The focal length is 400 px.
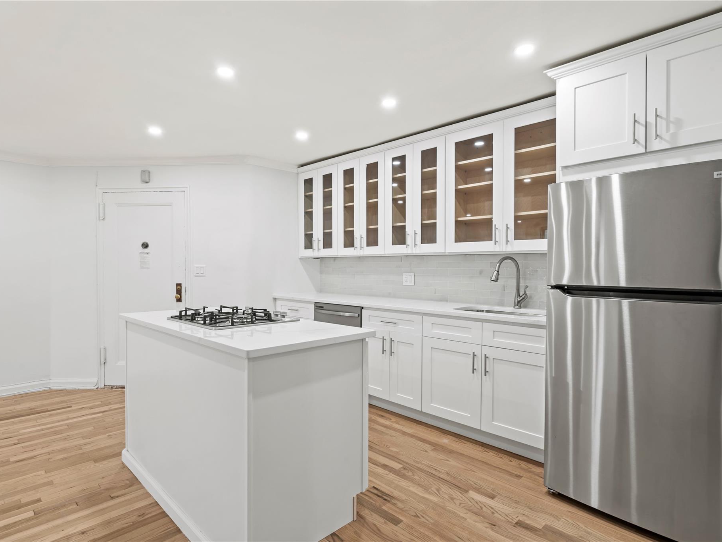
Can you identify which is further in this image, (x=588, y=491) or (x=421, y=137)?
(x=421, y=137)

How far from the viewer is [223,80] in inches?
99.5

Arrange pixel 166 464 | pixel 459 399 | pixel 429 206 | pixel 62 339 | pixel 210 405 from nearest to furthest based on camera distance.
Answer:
1. pixel 210 405
2. pixel 166 464
3. pixel 459 399
4. pixel 429 206
5. pixel 62 339

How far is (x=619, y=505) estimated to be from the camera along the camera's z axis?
6.44 feet

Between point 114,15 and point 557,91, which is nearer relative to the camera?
point 114,15

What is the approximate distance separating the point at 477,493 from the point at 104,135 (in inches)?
158

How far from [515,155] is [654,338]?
1.60 metres

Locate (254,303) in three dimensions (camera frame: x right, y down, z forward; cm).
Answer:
(-118, 36, 440)

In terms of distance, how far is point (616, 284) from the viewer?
1.95 meters

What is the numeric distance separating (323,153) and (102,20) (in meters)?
2.47

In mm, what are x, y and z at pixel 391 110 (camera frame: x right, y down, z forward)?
(227, -1218, 3065)

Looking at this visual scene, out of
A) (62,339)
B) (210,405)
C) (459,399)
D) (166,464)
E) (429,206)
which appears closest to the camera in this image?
(210,405)

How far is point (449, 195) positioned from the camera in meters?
3.30

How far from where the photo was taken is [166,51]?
2.18 metres

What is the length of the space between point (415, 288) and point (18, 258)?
409cm

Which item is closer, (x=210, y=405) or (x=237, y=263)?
(x=210, y=405)

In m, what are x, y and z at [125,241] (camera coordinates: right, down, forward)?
(-2.54, -0.32, 4.25)

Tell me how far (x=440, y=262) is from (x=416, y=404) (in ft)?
4.29

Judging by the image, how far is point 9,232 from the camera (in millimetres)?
3984

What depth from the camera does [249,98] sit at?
2814mm

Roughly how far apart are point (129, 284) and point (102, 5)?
3.09 meters

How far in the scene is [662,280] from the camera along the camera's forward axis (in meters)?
1.83

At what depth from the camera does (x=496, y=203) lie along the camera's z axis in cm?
303
